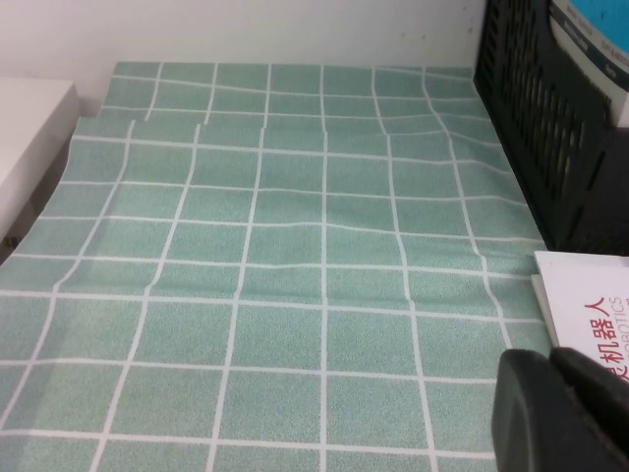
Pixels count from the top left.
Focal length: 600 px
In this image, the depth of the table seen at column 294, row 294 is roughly 342 mm.
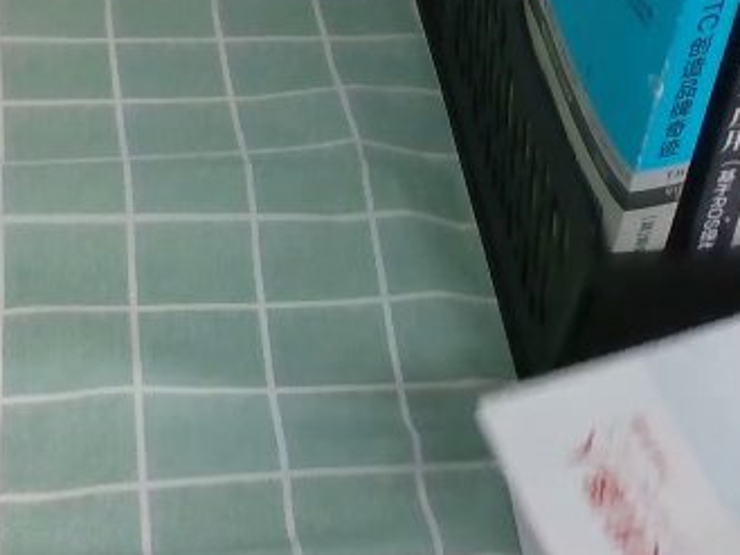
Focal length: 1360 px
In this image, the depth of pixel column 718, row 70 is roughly 392 mm.
